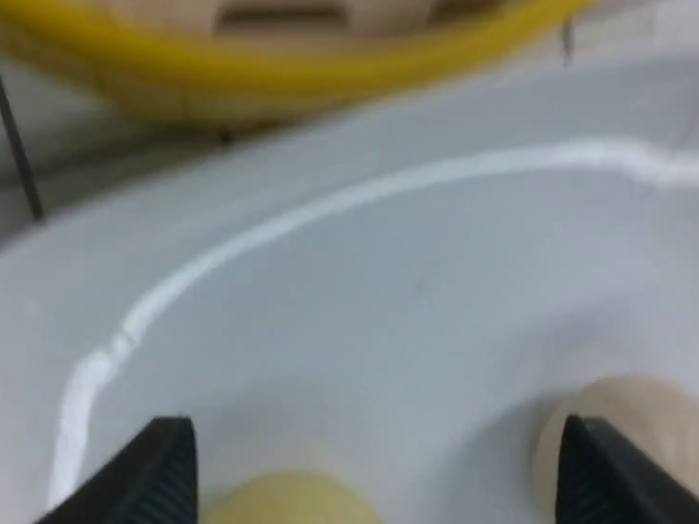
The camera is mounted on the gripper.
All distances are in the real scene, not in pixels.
Q1. Quick check: how far is point x=357, y=377 from point x=486, y=471?
A1. 48mm

Q2. how far is point x=171, y=150 from point x=390, y=172 in real life
A2. 56mm

Q3. depth of point x=486, y=471
A3. 242mm

Q4. Is point x=613, y=340 farther from the camera than point x=236, y=253? Reply YES or NO.
A4. YES

Q5. is point x=357, y=377 closer than 540mm to the camera
Reply YES or NO.
A5. YES

Q6. How far into the scene is point x=390, y=172, counting from the camera?
A6. 224mm

